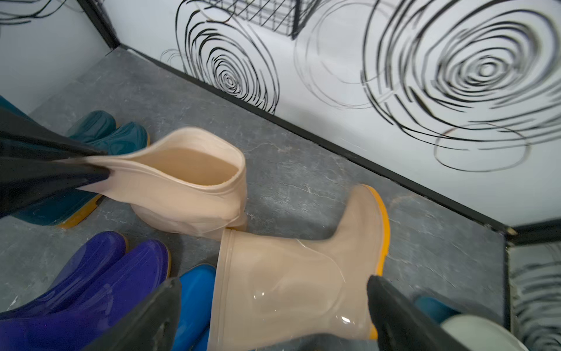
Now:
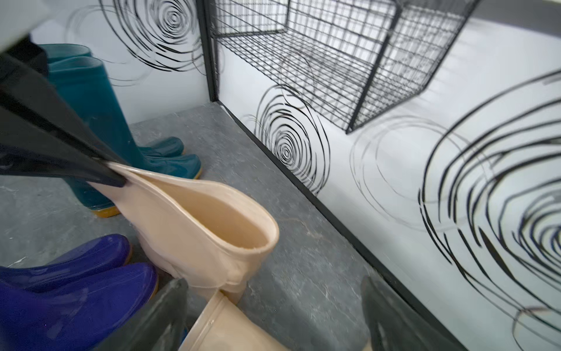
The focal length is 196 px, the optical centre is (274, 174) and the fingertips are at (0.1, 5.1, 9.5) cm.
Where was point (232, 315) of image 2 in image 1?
[244, 238]
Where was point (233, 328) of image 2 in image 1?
[248, 246]
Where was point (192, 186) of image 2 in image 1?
[162, 146]
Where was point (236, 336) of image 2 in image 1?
[252, 250]
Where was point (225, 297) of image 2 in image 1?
[233, 230]
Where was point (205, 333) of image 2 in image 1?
[229, 258]
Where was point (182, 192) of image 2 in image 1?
[156, 158]
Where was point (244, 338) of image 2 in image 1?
[260, 248]
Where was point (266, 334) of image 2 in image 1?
[275, 237]
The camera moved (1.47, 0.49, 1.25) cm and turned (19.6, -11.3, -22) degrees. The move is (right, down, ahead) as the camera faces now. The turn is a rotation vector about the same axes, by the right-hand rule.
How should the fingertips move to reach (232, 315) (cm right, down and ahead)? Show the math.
Same point in image 1: (244, 238)
Lens distortion: small, but non-square pixels can throw off triangulation
Estimated depth ≈ 25.6 cm
Right of the camera ≈ -5.5 cm
Down from the camera ≈ 17.1 cm
Offset = (right, down, depth) − fingertips = (-5.5, 17.1, 25.6) − (0.1, 5.1, 9.5) = (-5.6, 12.0, 16.1) cm
Between the fingers? no
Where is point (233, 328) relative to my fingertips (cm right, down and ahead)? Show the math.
Same point in image 1: (248, 246)
Lens distortion: small, but non-square pixels can throw off triangulation
Estimated depth ≈ 24.6 cm
Right of the camera ≈ -5.2 cm
Down from the camera ≈ 18.0 cm
Offset = (right, down, depth) − fingertips = (-5.2, 18.0, 24.6) − (0.1, 5.1, 9.5) = (-5.3, 12.9, 15.1) cm
Between the fingers? no
